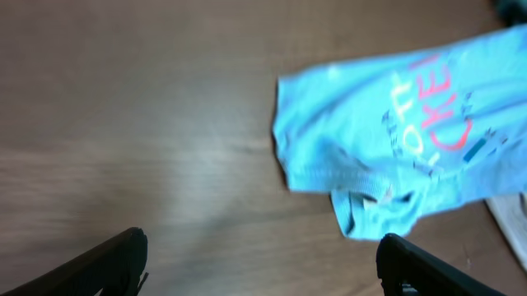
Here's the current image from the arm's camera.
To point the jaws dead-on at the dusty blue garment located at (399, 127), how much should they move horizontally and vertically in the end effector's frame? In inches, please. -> It's 6.2 in right and 1.6 in down in the gripper's frame.
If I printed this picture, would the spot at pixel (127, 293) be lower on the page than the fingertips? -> Yes.
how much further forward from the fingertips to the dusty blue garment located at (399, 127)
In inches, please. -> The dusty blue garment is 8.6 in ahead.
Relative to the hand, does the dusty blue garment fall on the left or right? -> Going by the photo, right.
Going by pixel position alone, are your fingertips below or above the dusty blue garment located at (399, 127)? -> In the picture, the fingertips are below the dusty blue garment located at (399, 127).
